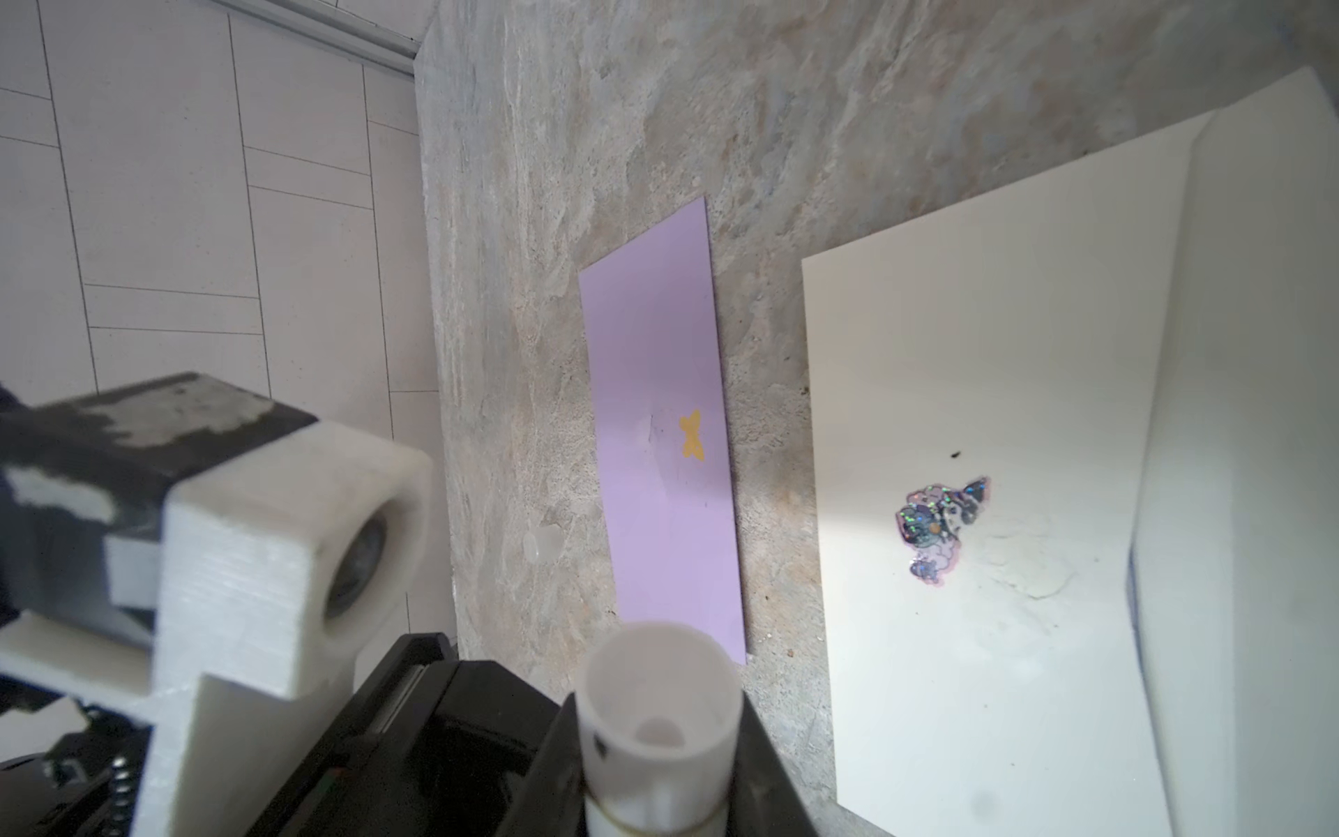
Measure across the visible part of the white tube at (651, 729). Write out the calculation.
Real size ~ 2.3 cm
Opposite edges: (579, 729), (737, 729)
Size in pixels = 737 - 579 = 158 px
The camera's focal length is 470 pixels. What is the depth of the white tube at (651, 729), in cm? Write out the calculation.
Depth = focal length * real size / size in pixels = 470 * 2.3 / 158 = 6.8 cm
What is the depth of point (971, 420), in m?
0.156
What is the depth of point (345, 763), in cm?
10.2
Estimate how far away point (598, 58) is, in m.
0.292
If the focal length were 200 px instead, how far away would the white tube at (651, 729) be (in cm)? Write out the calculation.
Depth = focal length * real size / size in pixels = 200 * 2.3 / 158 = 2.9 cm
